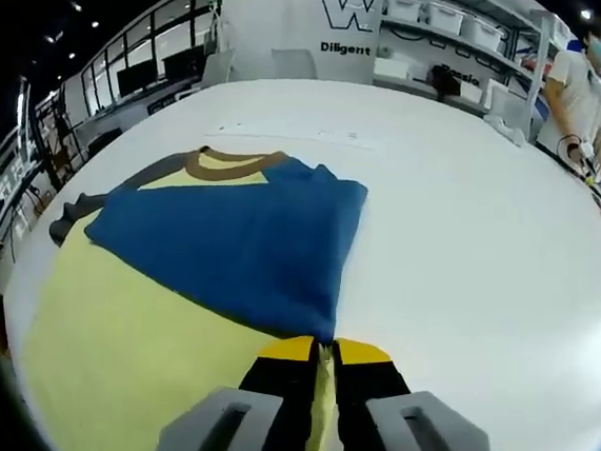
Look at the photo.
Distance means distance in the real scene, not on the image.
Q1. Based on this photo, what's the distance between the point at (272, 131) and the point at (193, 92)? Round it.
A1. About 211 centimetres.

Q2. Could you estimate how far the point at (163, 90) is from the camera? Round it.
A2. About 152 centimetres.

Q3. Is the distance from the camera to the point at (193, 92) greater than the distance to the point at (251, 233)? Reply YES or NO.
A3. YES.

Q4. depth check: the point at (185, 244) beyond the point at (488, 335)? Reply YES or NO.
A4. YES.

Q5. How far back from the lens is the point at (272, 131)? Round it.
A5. About 33 centimetres.

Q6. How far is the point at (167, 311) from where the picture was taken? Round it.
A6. About 13 centimetres.

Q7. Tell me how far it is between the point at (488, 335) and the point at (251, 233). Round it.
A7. About 20 centimetres.

